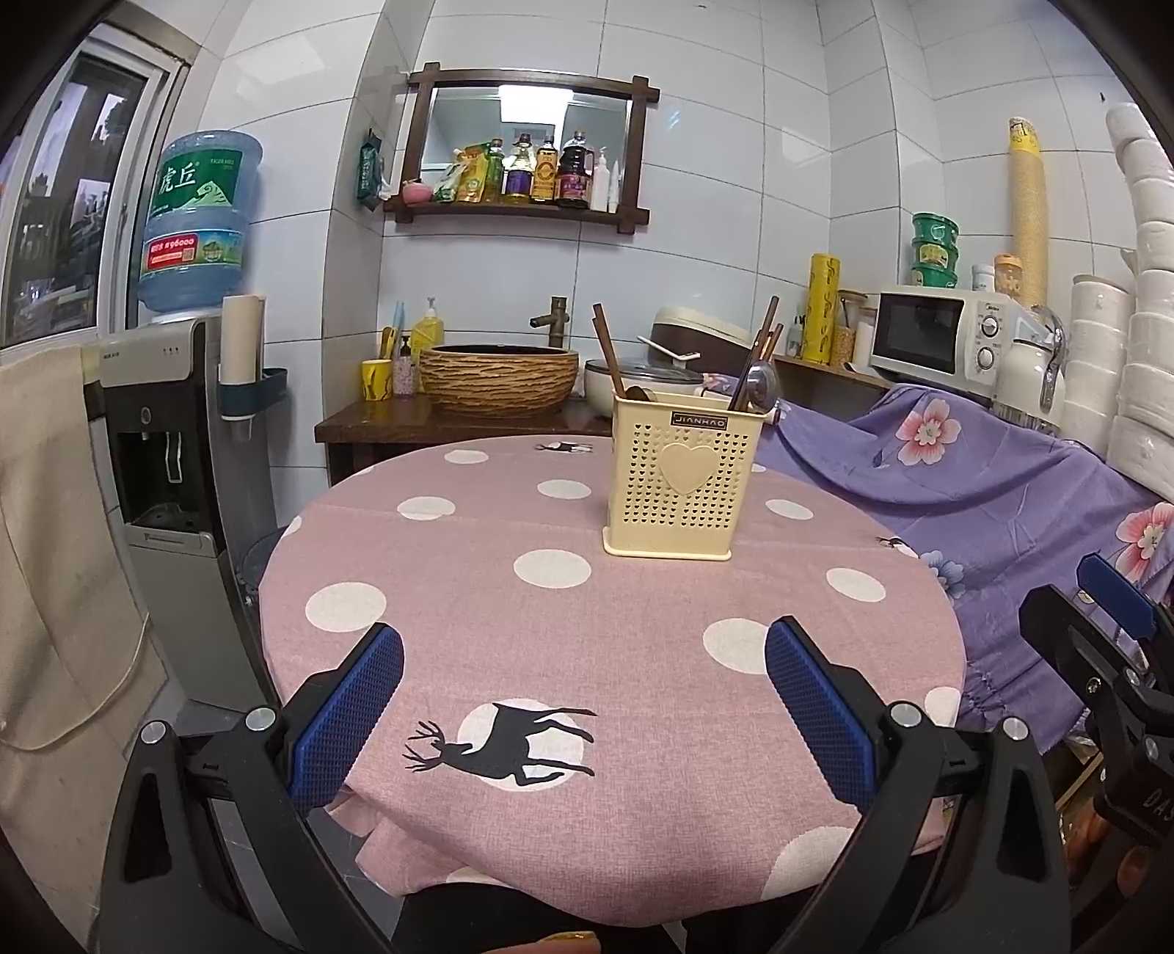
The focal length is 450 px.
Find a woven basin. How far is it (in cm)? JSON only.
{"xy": [470, 379], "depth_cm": 89.0}
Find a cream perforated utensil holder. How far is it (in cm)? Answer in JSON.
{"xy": [682, 452], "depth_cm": 40.3}
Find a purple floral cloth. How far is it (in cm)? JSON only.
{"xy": [919, 459], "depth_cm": 73.6}
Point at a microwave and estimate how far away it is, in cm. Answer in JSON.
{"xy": [952, 339], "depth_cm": 74.7}
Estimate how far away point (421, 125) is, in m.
0.94
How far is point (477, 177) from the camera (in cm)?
99.5
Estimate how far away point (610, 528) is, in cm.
44.5
